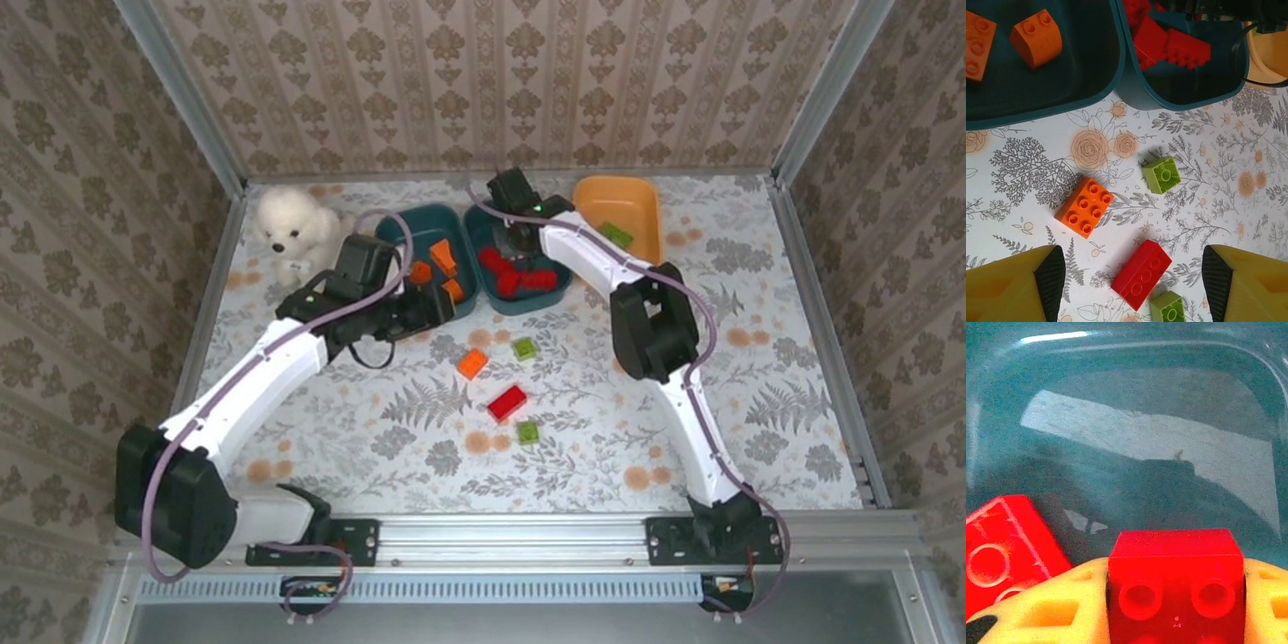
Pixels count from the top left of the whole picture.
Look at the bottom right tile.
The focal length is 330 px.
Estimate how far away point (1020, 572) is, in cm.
10.3
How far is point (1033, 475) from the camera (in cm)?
12.5
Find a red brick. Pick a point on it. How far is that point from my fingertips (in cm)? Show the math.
Where the fingertips would meet: at (1175, 576), depth ≈ 9.3 cm
Red brick: at (1175, 581), depth ≈ 7.2 cm
Forward = object depth - fingertip depth = 7.2 - 9.3 = -2.1 cm
Right of the fingertips ≈ 0.0 cm
Down from the fingertips ≈ -0.7 cm
Straight-line distance = √(forward² + right² + down²) = √((-2.1)² + 0.0² + (-0.7)²) = 2.2 cm
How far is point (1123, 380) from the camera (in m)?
0.13
